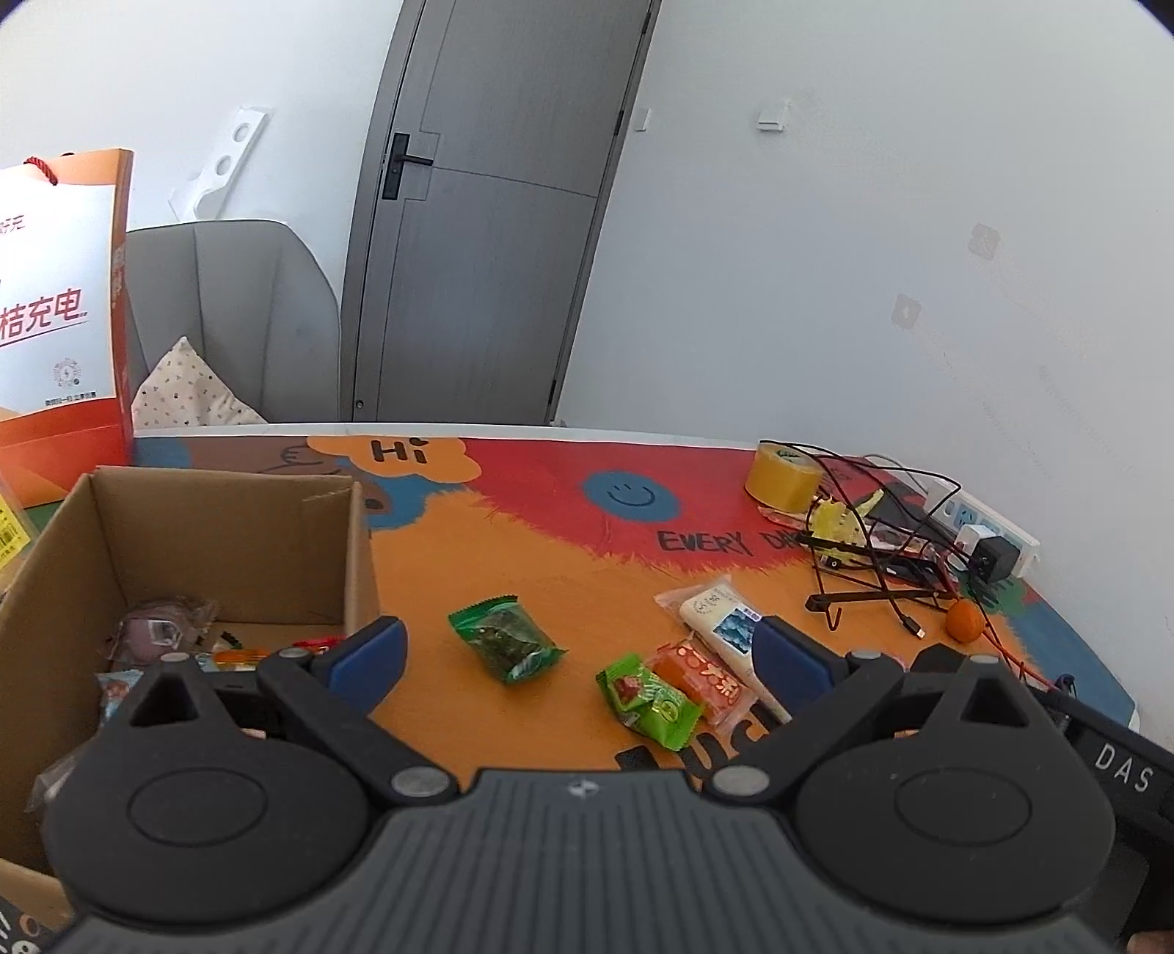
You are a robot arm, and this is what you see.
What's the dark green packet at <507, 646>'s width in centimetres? 3.5
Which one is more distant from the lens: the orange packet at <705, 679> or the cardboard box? orange packet
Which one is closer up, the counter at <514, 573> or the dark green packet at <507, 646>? dark green packet
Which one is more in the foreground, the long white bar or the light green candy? light green candy
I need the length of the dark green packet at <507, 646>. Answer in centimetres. 5.3
